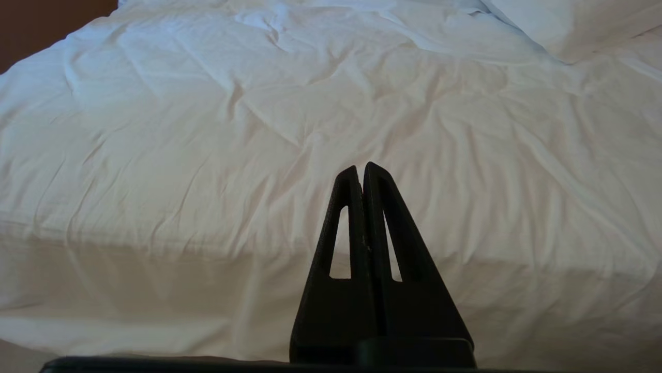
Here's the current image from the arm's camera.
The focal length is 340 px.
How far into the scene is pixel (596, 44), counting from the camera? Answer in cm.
about 60.6 cm
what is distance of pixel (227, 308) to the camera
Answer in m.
about 0.443 m
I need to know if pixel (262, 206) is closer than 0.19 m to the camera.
no
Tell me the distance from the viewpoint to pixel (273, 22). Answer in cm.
about 79.0 cm
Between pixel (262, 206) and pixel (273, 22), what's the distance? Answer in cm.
about 58.6 cm
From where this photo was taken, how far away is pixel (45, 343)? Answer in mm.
about 524 mm
